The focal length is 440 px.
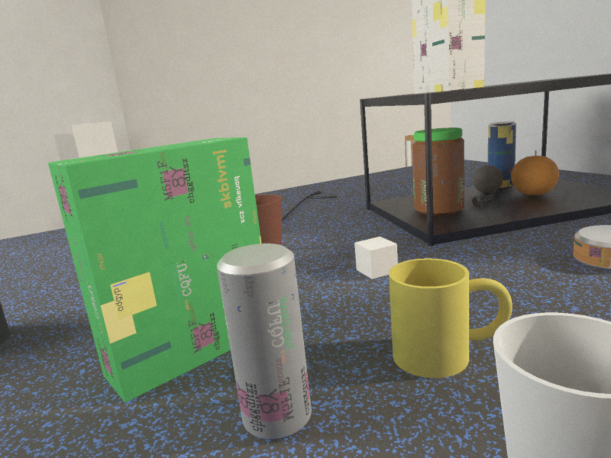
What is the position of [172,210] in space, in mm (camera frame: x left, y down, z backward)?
(114, -16, -378)

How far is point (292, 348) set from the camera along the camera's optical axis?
30.2 centimetres

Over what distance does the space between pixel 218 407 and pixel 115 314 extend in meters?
0.113

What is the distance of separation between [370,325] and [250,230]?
16.0 centimetres

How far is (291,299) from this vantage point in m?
0.296

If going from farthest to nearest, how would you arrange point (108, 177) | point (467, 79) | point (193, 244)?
1. point (467, 79)
2. point (193, 244)
3. point (108, 177)

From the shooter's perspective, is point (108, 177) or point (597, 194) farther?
point (597, 194)

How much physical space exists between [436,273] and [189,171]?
0.787 ft

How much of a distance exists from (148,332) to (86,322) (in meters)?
0.205

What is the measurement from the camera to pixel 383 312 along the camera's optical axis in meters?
0.485

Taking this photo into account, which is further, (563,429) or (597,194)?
(597,194)

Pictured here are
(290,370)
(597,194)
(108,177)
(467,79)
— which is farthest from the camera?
(597,194)

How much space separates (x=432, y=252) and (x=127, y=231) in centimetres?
44.2

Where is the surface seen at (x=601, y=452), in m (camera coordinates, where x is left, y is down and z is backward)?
(-0.135, 0.102, -0.200)

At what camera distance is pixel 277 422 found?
309 mm

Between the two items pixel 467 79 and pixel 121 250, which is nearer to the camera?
pixel 121 250

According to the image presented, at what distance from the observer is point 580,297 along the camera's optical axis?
473mm

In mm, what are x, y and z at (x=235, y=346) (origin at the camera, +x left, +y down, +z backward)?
(48, 81, -301)

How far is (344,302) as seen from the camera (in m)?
0.518

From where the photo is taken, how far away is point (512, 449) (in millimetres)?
238

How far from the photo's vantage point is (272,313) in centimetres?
28.7

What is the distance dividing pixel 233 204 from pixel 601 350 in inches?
11.95

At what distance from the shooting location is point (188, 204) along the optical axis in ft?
1.268
